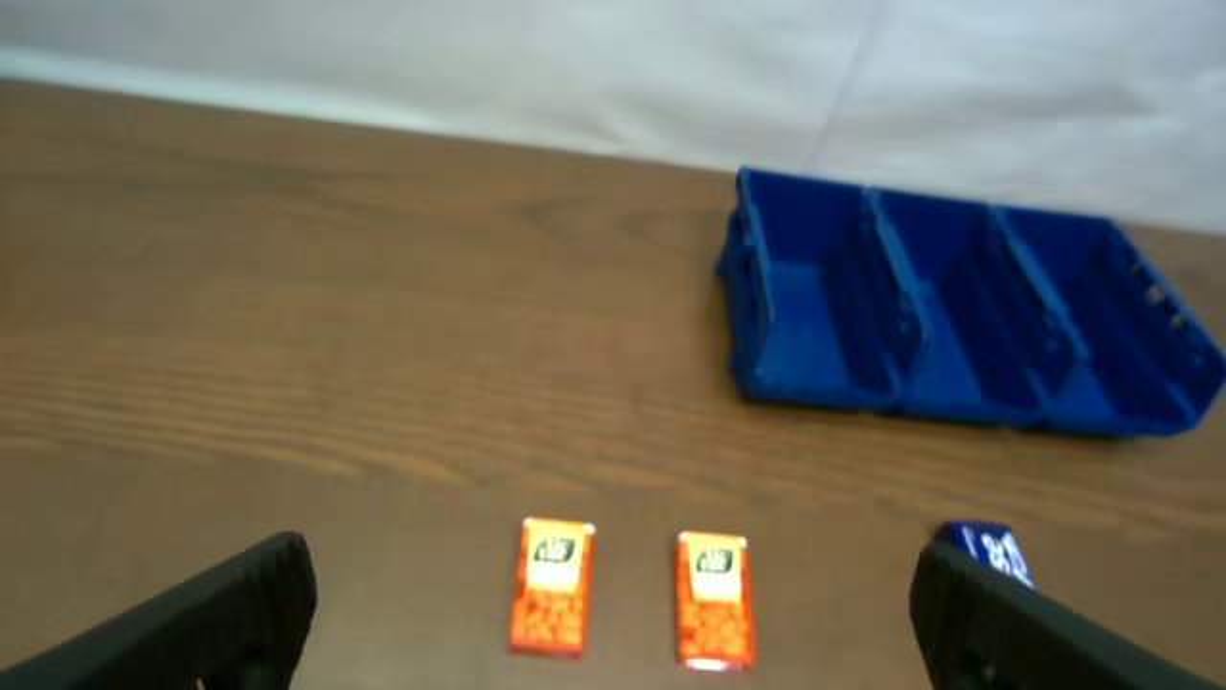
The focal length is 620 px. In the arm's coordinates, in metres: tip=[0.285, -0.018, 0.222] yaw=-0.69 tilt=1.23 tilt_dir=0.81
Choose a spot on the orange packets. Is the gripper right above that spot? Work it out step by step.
Orange packets: at (552, 587)
Going straight down, the gripper lands: below the picture
Offset right in the picture ≈ 0.004 m
Offset up in the picture ≈ 0.082 m
Picture right, in the arm's axes = (cos(yaw), sin(yaw)) = (cos(-0.69), sin(-0.69)) = (0.771, -0.637)
Picture up, in the arm's axes = (-sin(yaw), cos(yaw)) = (0.637, 0.771)
Move = offset right × picture right + offset up × picture up = 0.004 × (0.771, -0.637) + 0.082 × (0.637, 0.771) = (0.055, 0.061) m
Goal = tip + move = (0.285, -0.018) + (0.055, 0.061) = (0.340, 0.043) m
Length of the move = √(0.055² + 0.061²) = 0.082 m
Lined up (within 0.02 m)? 0.082 ≥ 0.02, so no
